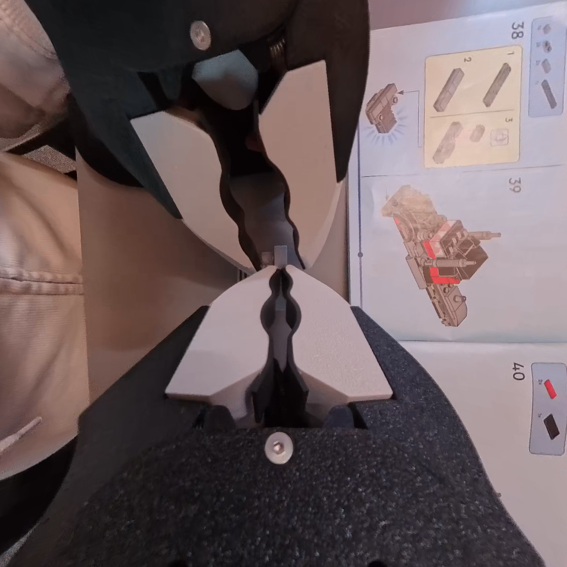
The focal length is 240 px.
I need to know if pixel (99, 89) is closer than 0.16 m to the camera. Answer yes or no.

yes

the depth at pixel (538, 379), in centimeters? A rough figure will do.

14 cm, roughly.

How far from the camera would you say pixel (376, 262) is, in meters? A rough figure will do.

The camera is 0.15 m from pixel (376, 262).

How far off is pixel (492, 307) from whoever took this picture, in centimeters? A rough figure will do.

The camera is 14 cm from pixel (492, 307).

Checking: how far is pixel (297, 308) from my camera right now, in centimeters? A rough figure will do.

10 cm or so.

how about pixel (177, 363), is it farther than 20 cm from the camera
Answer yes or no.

no

